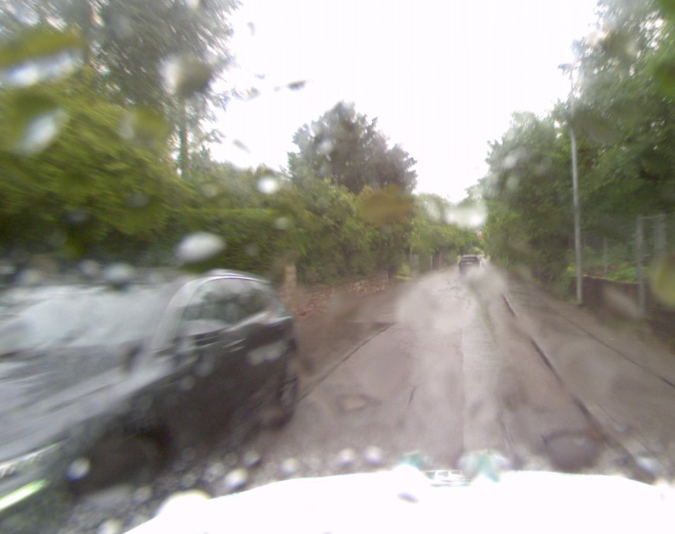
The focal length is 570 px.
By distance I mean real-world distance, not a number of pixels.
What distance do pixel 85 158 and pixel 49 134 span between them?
0.79m

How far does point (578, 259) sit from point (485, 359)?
8809mm

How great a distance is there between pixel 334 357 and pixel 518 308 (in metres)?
7.15

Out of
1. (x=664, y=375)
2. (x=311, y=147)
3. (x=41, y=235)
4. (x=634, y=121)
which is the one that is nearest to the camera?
(x=664, y=375)

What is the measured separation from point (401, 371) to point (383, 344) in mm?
2516

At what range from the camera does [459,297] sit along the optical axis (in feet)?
68.6

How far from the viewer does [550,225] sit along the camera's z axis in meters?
16.6

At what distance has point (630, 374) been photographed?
6.01 metres

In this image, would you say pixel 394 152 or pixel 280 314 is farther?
pixel 394 152

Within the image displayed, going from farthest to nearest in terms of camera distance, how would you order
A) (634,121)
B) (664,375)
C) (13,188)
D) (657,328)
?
(634,121), (13,188), (657,328), (664,375)

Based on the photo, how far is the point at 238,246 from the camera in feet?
40.9

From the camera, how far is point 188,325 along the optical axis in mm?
3895

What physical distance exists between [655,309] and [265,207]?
962 cm

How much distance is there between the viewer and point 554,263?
18.8 m

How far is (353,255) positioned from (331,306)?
10.3 feet

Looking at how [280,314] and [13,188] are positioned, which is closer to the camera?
[280,314]

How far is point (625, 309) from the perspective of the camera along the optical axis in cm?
963

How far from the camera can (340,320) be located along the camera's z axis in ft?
48.3

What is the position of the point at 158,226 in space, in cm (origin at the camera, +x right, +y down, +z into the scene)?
(-319, -76, 1141)

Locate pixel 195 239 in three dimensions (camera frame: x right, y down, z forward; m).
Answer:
(-2.71, -0.55, 12.18)

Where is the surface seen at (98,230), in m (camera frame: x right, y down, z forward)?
(-3.86, -0.61, 10.45)

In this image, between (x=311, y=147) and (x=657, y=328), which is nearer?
(x=657, y=328)

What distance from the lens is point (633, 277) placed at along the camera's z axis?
9.66m
